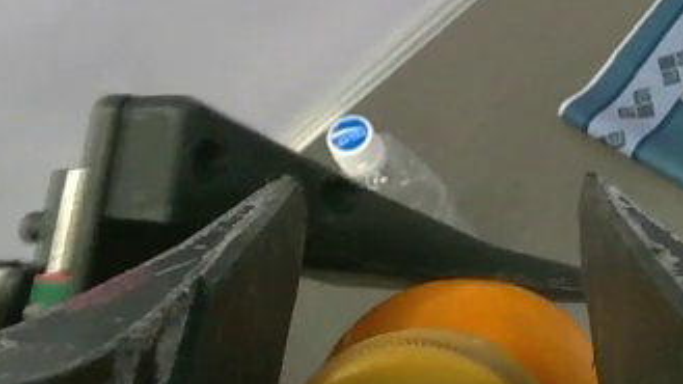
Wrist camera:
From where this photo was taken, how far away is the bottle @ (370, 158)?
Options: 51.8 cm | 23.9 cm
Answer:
51.8 cm
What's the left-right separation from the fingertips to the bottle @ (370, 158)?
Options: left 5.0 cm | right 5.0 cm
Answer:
left 5.0 cm
